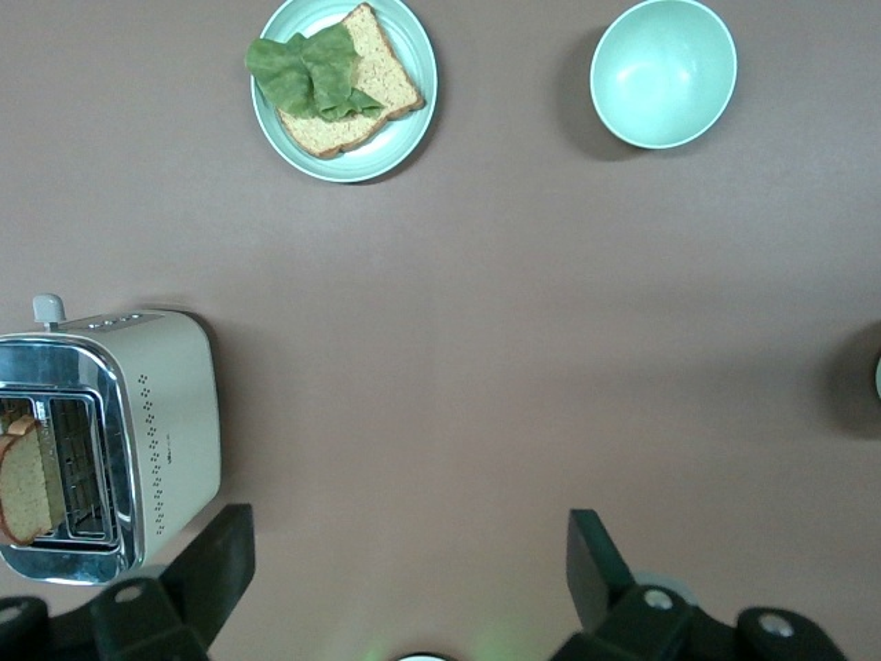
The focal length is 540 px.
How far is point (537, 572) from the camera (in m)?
0.67
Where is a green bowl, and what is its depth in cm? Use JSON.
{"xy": [665, 61], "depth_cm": 53.6}
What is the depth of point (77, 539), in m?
0.51
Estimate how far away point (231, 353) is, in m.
0.65
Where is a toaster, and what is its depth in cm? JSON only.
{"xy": [117, 389], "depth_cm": 47.4}
